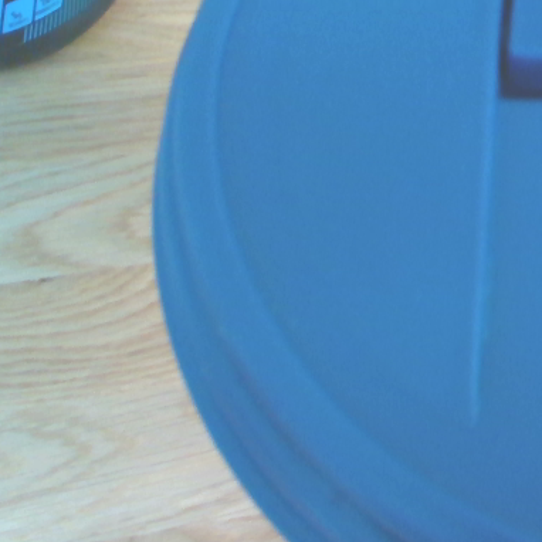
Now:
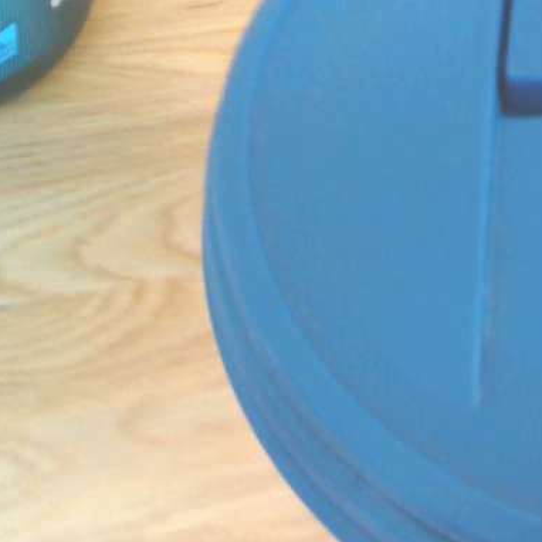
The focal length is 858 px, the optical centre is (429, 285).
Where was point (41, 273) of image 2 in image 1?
[88, 244]
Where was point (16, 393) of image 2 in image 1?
[65, 372]
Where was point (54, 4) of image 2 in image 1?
out of view
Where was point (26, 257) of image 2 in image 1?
[70, 227]
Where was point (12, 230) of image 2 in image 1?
[53, 197]
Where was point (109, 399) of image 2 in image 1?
[168, 381]
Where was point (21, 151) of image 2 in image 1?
[60, 113]
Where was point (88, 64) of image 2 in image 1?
[130, 23]
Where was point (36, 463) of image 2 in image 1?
[90, 447]
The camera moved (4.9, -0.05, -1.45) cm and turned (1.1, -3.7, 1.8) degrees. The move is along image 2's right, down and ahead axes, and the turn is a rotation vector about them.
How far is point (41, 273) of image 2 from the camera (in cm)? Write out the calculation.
Same point in image 1: (88, 244)
Lens distortion: small
Without the rotation = (88, 244) rotated by (-1.1, 3.7, -1.8) degrees = (150, 271)
Shift in x = 150 − 41 = 109 px
Pixels from centre = 150 − 429 = -279 px
Depth = (focal length × move right − pixels from centre × move ahead) / shift = (858 × 4.9 − (-279) × (-1.45)) / 109 = (4204.2 − 404.55) / 109 = 3799.65 / 109 = 34.9 cm
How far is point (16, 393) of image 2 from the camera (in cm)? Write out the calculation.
Same point in image 1: (65, 372)
Lens distortion: too large to triangulate
Depth by eye ≈ 33.0 cm
